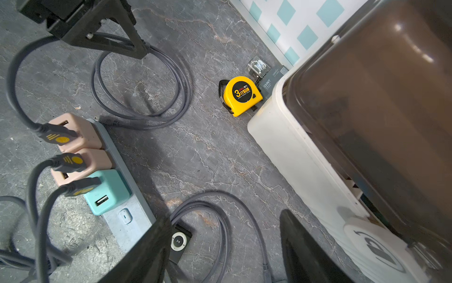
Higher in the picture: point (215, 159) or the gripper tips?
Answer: Point (215, 159).
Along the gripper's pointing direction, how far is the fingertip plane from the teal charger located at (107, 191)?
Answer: 6.4 cm.
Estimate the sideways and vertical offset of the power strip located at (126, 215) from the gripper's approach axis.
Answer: 12.6 cm left and 8.9 cm down.
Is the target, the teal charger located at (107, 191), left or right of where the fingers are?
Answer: Left.
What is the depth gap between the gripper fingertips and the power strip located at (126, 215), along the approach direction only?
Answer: 7.8 cm.
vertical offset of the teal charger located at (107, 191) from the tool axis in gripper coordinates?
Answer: 3.7 cm down.
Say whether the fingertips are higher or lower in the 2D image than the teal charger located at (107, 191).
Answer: Lower.
